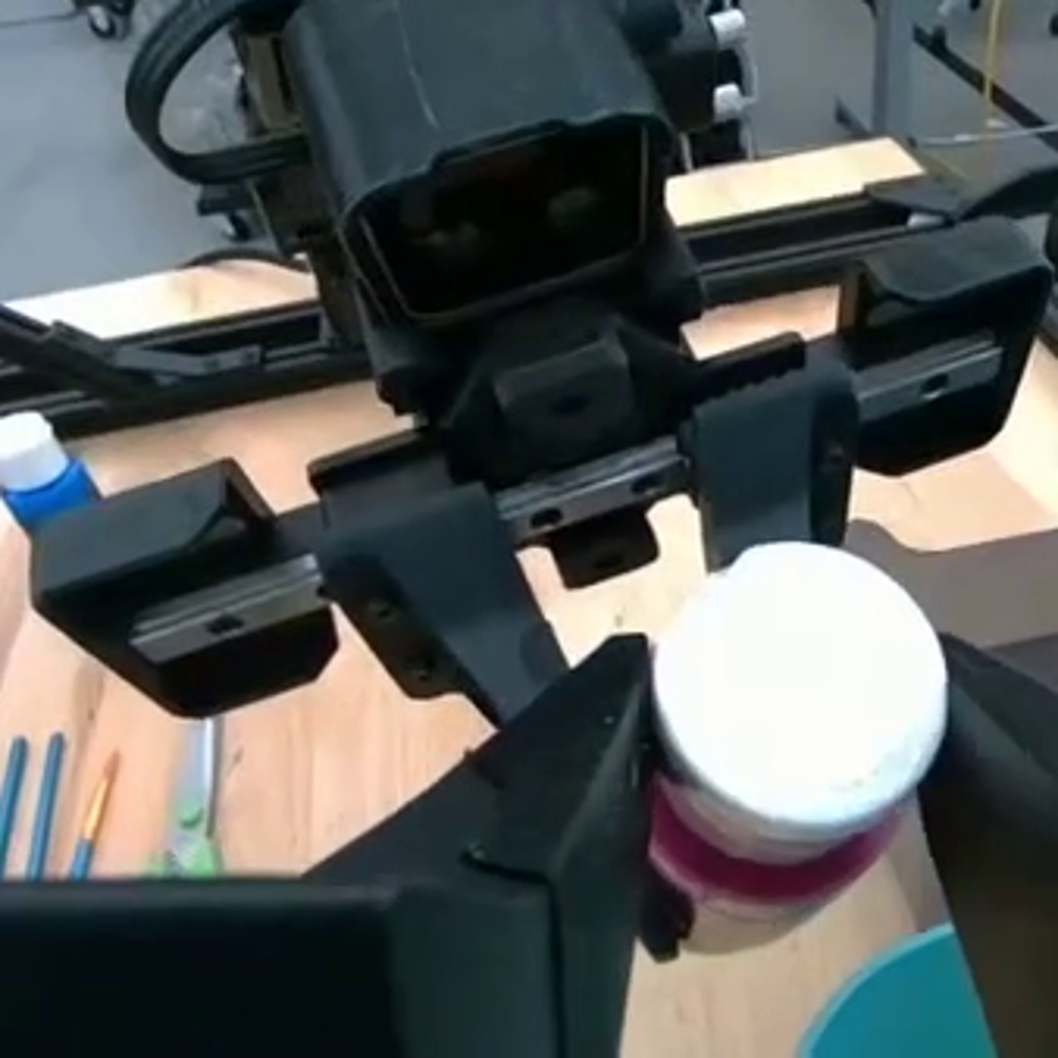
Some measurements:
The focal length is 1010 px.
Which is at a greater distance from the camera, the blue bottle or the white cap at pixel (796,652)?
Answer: the blue bottle
